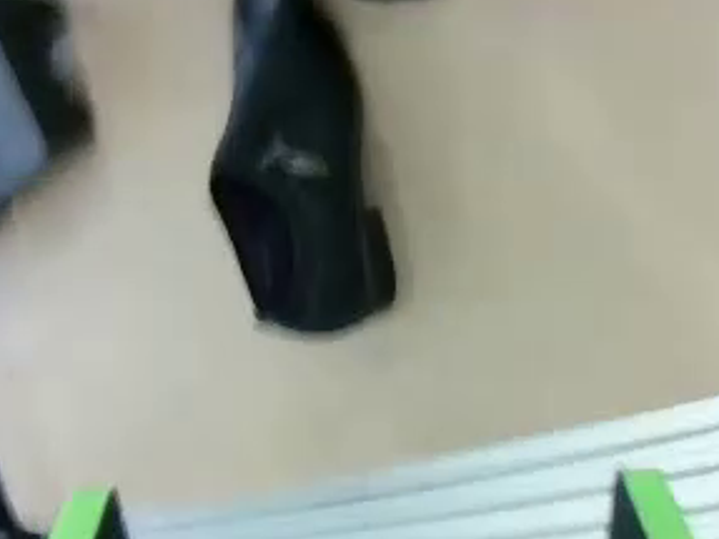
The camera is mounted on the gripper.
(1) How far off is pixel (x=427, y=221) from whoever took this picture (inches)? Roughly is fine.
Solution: Around 24 in.
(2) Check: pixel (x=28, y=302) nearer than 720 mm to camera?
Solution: No.
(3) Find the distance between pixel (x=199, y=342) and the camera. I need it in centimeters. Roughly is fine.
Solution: The camera is 81 cm from pixel (x=199, y=342).
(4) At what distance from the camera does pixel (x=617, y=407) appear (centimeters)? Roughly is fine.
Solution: Around 53 cm.
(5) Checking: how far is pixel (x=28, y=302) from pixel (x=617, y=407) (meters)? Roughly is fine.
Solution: Just about 0.76 m.
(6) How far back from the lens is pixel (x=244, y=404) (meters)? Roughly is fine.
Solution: I'd estimate 0.78 m.
